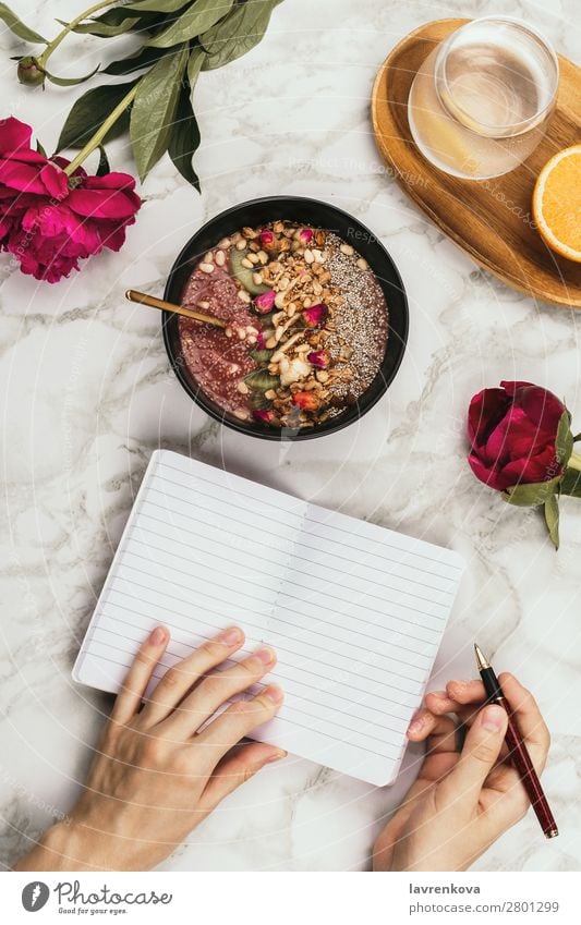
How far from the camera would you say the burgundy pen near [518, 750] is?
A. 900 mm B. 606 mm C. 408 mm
B
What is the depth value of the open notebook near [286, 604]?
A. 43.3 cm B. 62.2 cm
B
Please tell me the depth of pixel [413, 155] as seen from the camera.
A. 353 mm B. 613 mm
B
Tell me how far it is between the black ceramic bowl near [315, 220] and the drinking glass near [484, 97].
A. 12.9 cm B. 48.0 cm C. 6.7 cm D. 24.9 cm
A
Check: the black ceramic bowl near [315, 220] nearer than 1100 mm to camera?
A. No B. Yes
B
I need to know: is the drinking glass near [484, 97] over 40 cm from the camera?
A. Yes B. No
A
